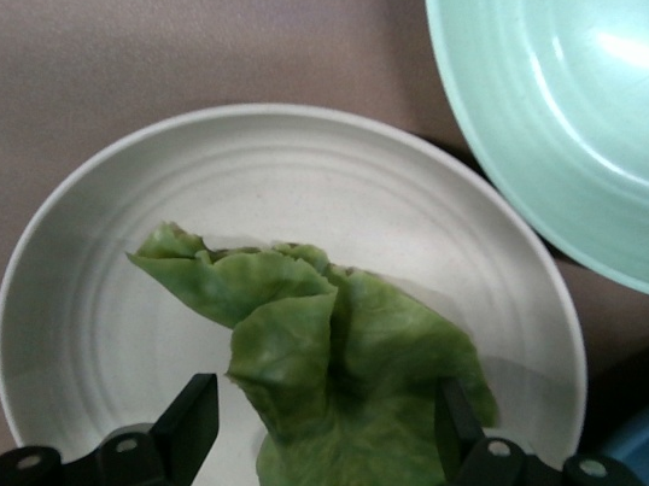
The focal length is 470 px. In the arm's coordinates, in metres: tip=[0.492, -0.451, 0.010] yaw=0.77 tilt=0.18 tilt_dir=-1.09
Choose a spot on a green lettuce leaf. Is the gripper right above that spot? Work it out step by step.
Green lettuce leaf: pixel (352, 388)
Spot straight below the gripper: (326, 407)
Error right in the image ≈ 0.009 m
Error up in the image ≈ 0.008 m
Image right, in the arm's axes = (cos(yaw), sin(yaw)) = (cos(0.77), sin(0.77)) = (0.718, 0.696)
Image up, in the arm's axes = (-sin(yaw), cos(yaw)) = (-0.696, 0.718)
Move = error right · image right + error up · image up = 0.009 · (0.718, 0.696) + 0.008 · (-0.696, 0.718) = (0.001, 0.012) m
Target = tip + move = (0.492, -0.451) + (0.001, 0.012) = (0.493, -0.439) m
Length of the move = √(0.001² + 0.012²) = 0.012 m
Lined up (within 0.02 m)? 0.012 < 0.02, so yes
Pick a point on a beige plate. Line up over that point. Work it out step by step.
Beige plate: pixel (87, 227)
Spot straight below the gripper: (326, 407)
Error right in the image ≈ -0.075 m
Error up in the image ≈ 0.066 m
Image right, in the arm's axes = (cos(yaw), sin(yaw)) = (cos(0.77), sin(0.77)) = (0.718, 0.696)
Image up, in the arm's axes = (-sin(yaw), cos(yaw)) = (-0.696, 0.718)
Move = error right · image right + error up · image up = -0.075 · (0.718, 0.696) + 0.066 · (-0.696, 0.718) = (-0.100, -0.005) m
Target = tip + move = (0.492, -0.451) + (-0.100, -0.005) = (0.392, -0.456) m
Length of the move = √((-0.100)² + (-0.005)²) = 0.100 m
Lined up to begin with (within 0.02 m)? 0.100 ≥ 0.02, so no
